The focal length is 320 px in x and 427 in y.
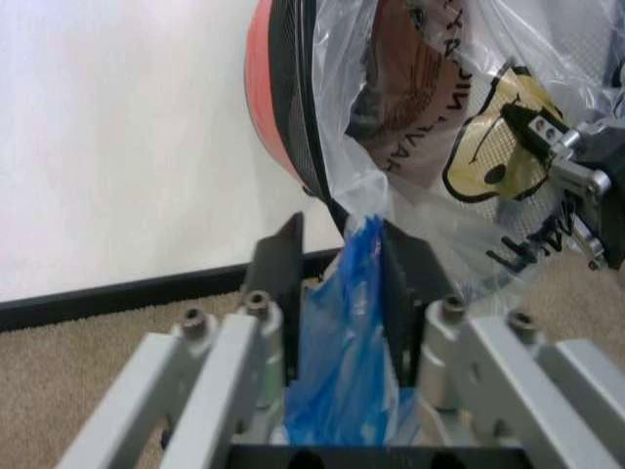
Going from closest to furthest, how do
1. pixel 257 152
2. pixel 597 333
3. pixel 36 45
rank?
pixel 36 45 < pixel 257 152 < pixel 597 333

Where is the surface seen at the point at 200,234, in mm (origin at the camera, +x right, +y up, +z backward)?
(-190, 3, -551)

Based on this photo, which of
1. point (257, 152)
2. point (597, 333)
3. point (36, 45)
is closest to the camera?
point (36, 45)

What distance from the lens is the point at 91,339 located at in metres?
0.55

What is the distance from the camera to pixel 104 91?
40.6 centimetres

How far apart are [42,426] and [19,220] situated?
229mm

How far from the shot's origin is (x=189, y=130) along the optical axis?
459 mm

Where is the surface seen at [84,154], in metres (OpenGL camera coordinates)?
(-0.315, 0.086, -0.438)

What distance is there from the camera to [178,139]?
461mm

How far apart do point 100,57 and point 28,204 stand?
8.11 inches

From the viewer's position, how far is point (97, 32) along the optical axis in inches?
14.76

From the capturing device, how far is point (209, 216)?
0.54m

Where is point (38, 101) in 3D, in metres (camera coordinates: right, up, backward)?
(-0.340, 0.128, -0.394)

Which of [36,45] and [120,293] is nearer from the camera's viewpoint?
[36,45]

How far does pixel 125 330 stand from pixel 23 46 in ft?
1.15

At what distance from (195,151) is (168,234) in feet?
0.42

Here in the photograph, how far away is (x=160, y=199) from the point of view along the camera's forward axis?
50.0 cm

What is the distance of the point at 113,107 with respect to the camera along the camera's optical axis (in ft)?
1.38

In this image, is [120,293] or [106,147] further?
[120,293]

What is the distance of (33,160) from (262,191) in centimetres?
31.5

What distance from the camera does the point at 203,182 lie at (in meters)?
0.50

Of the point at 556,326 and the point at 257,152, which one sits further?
the point at 556,326

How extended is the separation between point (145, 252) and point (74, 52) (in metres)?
0.25
